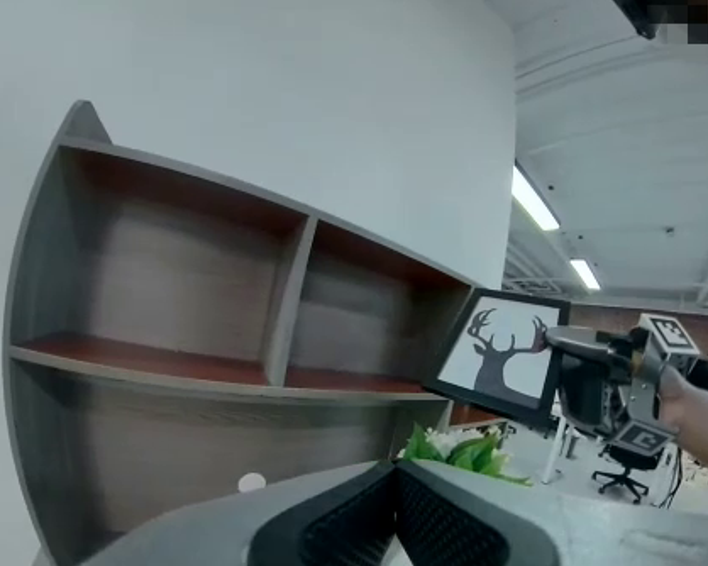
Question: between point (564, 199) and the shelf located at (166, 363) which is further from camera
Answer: point (564, 199)

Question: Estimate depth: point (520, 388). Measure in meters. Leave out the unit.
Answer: 0.225

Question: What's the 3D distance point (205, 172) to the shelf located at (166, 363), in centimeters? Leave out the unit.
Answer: 21.8

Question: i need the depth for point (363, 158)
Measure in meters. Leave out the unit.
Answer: 0.523

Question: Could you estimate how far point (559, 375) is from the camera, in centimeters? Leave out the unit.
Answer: 21.3

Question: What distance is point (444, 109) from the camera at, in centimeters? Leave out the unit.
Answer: 65.1

